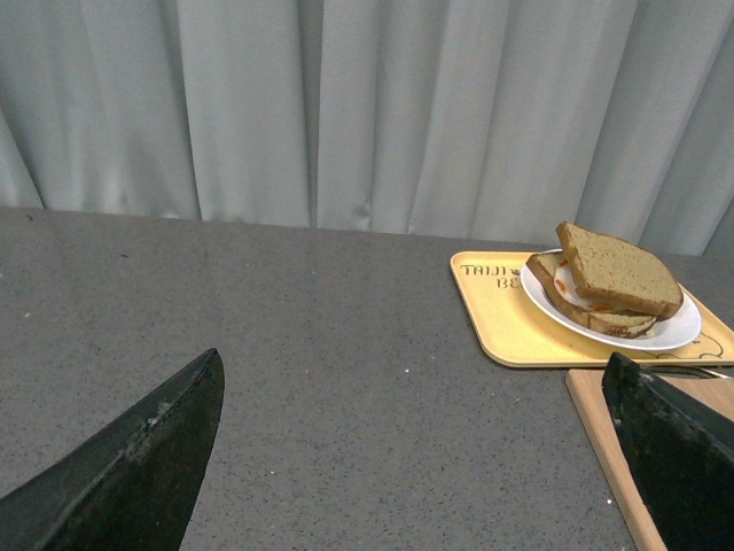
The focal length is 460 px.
Q1. Judging by depth only, is the point at (570,435) nearer to the viewer than the top slice at (618,270)? Return a boolean.
A1. true

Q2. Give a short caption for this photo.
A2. Sandwich on a grey table

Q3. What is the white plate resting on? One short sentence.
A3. The plate is resting on a yellow tray.

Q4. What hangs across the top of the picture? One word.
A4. Curtain

